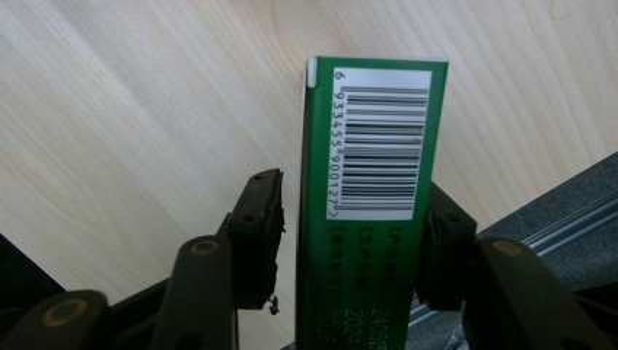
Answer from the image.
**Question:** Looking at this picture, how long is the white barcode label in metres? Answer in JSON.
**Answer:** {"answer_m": 0.034}

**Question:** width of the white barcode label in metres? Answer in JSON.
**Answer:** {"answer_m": 0.020}

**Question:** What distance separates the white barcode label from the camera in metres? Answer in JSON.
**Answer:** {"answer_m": 0.067}

